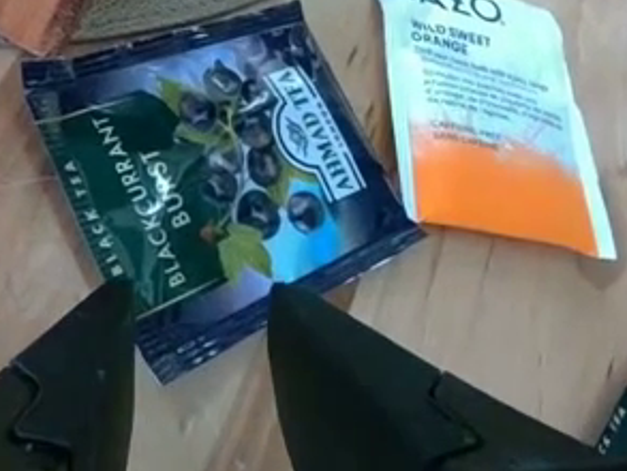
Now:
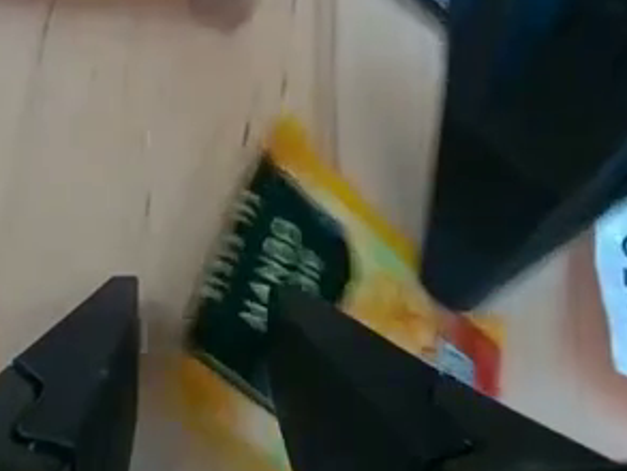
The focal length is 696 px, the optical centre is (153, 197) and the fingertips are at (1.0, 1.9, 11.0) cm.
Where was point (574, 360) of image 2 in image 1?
out of view
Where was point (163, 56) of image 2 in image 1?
[558, 301]
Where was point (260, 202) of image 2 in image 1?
[624, 415]
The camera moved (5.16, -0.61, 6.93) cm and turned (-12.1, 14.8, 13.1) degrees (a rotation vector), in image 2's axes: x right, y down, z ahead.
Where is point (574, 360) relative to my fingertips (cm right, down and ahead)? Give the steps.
In image 1: out of view, so can't triangulate
Depth by eye ~ 16.3 cm
Right of the camera ~ 10.0 cm
Down from the camera ~ 3.9 cm
From the fingertips = (right, down, depth) - fingertips = (10.0, 3.9, 16.3) - (1.0, 1.9, 11.0) = (9.0, 2.0, 5.3) cm
Between the fingers? no
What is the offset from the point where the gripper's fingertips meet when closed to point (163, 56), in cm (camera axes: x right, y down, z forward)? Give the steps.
In image 1: (558, 301)
Lens distortion: small
Corrected for the turn = (558, 301) rotated by (12.1, -14.8, -13.1) degrees = (342, 85)
Shift in x = 342 - 163 = 179 px
Pixels from centre = 342 - 153 = 189 px
Depth = (focal length * move right - pixels from centre * move ahead) / shift = (696 * 5.16 - 189 * 6.93) / 179 = (3591.36 - 1309.77) / 179 = 2281.59 / 179 = 12.7 cm
Right of the camera = (x - centre x) * depth / focal length = (163 - 153) * 12.7 / 696 = 0.2 cm
Down from the camera = (y - centre y) * depth / focal length = (56 - 197) * 12.7 / 696 = -2.6 cm
From the fingertips = (right, down, depth) - fingertips = (0.2, -2.6, 12.7) - (1.0, 1.9, 11.0) = (-0.8, -4.5, 1.7) cm
Between the fingers? no
